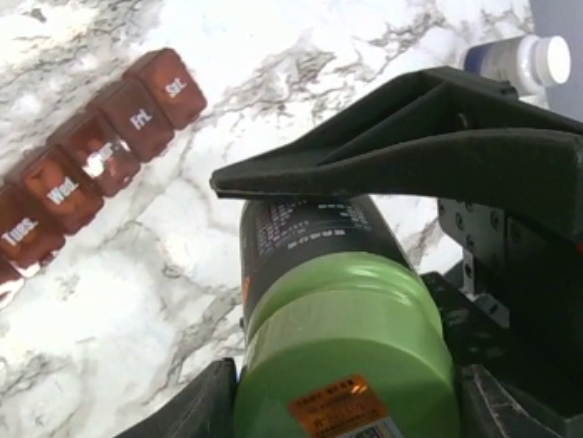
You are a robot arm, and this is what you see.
Q: Would the surface at 473,10 be farther from the viewpoint than the surface at 69,150? (yes/no)
A: yes
Q: From the camera, how far is the surface at 555,198? Roughly is fine.
A: The range from the camera to the surface at 555,198 is 14 cm.
Q: Determine the distance from the surface at 401,259 to the surface at 47,133. Roughly is fine.
A: In the real scene, the surface at 401,259 and the surface at 47,133 are separated by 26 cm, point to point.
Q: Report the depth value at the surface at 449,366. Roughly is fine.
A: The distance between the camera and the surface at 449,366 comes out to 13 cm.
Q: Range to the surface at 401,259? Roughly is fine.
A: Seen from the camera, the surface at 401,259 lies at a depth of 17 cm.
Q: how much farther is the surface at 216,31 compared to the surface at 47,133
Roughly is fine.
A: Relative to the surface at 47,133, the surface at 216,31 is further back by 7 cm.
